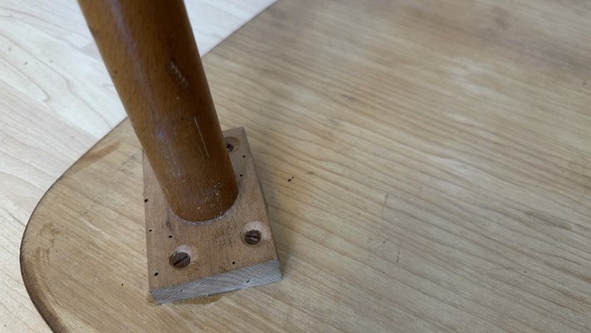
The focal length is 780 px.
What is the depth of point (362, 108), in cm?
63.7
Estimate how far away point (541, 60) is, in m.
0.664
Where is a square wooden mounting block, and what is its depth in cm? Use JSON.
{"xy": [212, 239], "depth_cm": 52.5}
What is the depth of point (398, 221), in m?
0.562
